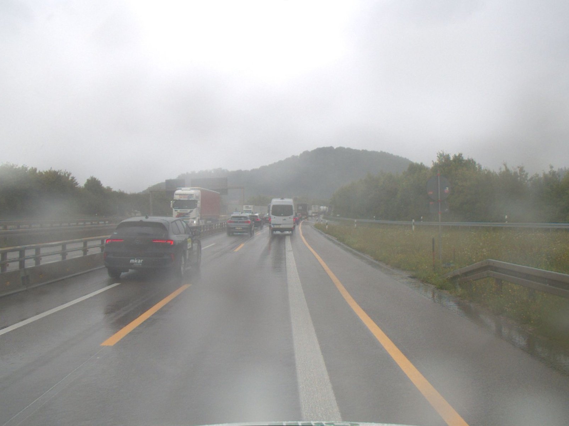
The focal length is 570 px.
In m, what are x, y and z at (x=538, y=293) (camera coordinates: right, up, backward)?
(3.96, -1.20, -8.95)

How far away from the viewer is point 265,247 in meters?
41.7

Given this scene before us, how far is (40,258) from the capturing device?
12171 mm

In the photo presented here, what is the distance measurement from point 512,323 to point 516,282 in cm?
102

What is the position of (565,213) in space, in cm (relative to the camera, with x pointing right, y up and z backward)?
(2234, -6, -4569)

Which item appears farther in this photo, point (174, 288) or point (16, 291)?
point (174, 288)

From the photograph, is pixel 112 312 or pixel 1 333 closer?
pixel 1 333

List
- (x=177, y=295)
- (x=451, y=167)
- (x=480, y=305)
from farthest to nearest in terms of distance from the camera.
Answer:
(x=451, y=167), (x=177, y=295), (x=480, y=305)

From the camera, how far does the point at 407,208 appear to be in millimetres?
79124

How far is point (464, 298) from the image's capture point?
11.3 m

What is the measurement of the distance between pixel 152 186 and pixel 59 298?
321 cm

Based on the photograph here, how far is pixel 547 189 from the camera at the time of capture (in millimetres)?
48299

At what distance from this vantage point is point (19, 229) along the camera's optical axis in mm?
28444

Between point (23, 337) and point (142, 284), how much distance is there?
17.8 feet

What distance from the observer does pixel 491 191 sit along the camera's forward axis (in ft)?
185

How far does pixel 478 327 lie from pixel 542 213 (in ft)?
147

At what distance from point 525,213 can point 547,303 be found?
1772 inches

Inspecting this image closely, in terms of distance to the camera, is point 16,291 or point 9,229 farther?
point 9,229

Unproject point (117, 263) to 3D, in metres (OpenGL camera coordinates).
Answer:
(-3.66, -1.05, -12.56)

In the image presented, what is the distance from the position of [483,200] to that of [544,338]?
5220cm

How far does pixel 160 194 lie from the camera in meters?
12.7

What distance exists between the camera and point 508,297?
9330 millimetres

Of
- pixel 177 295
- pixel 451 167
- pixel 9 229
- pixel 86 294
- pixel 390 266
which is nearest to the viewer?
pixel 177 295
